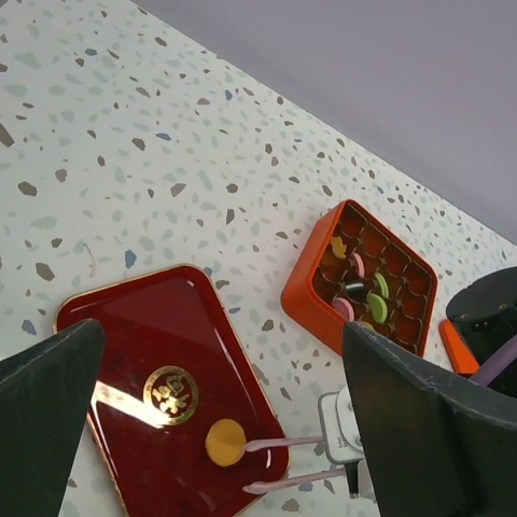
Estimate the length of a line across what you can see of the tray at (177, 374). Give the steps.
True span ~ 16.3 cm
Edges: (92, 430), (250, 366)
Apparent span = sqrt((250 - 92)**2 + (430 - 366)**2) = 170 px
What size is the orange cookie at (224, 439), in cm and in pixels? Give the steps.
True span ~ 4.0 cm
Edges: (218, 421), (232, 463)
Apparent span = sqrt((232 - 218)**2 + (463 - 421)**2) = 44 px
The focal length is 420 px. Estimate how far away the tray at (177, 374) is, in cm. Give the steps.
Distance from the camera = focal length * true span / apparent span = 420 * 16.3 / 170 = 40.3 cm
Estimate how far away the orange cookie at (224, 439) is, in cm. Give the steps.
Distance from the camera = focal length * true span / apparent span = 420 * 4.0 / 44 = 38.2 cm
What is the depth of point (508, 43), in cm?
59.3
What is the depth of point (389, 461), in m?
0.102
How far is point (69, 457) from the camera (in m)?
0.119
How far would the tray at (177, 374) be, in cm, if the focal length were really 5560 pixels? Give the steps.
Distance from the camera = focal length * true span / apparent span = 5560 * 16.3 / 170 = 533.1 cm
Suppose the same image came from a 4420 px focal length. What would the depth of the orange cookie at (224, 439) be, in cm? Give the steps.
Distance from the camera = focal length * true span / apparent span = 4420 * 4.0 / 44 = 401.8 cm
